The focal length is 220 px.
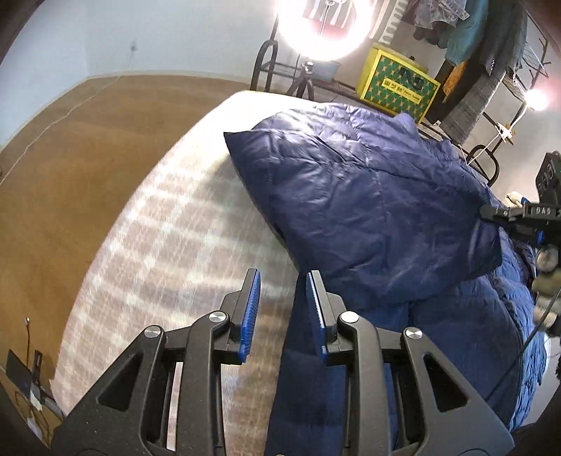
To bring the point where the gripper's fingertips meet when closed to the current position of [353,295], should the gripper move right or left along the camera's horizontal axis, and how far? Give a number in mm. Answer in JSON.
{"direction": "right", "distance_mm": 59}

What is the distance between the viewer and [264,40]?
0.983 metres

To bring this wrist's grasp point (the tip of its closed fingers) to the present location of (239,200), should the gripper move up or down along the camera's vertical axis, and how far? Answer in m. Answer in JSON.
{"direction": "up", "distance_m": 0.059}

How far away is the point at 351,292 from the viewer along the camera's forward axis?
16.2 cm

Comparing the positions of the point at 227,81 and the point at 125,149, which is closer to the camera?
the point at 125,149

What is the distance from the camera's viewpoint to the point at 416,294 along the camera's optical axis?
0.163 m

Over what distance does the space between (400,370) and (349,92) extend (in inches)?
42.17

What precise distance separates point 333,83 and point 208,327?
1.108m

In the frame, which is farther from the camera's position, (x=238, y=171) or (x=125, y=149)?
(x=125, y=149)

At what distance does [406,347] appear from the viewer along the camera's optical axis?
0.060 m

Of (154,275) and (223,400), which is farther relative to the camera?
(154,275)

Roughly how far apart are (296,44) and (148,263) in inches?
20.88

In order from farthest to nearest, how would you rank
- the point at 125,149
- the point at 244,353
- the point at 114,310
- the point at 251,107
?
the point at 125,149
the point at 251,107
the point at 114,310
the point at 244,353

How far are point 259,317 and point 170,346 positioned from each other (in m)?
0.097

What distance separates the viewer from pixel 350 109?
16.04 inches

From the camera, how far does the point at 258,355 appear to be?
0.448 feet

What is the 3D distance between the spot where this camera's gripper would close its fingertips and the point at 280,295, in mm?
44

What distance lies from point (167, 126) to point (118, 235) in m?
0.842

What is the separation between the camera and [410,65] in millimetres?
627

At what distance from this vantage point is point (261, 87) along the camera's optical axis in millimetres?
1129

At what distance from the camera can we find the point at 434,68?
704 millimetres

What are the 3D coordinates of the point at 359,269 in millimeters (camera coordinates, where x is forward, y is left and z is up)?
(168, -65, -39)

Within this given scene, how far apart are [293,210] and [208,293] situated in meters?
0.104

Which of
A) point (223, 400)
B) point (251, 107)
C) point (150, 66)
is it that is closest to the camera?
point (223, 400)

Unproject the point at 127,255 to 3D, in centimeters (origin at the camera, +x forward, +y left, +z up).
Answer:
(16.5, 14.6, -3.1)

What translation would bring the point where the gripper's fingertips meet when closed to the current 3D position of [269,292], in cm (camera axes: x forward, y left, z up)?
(3.7, 1.0, -2.1)

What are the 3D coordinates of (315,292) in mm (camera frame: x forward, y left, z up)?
(98, -16, -33)
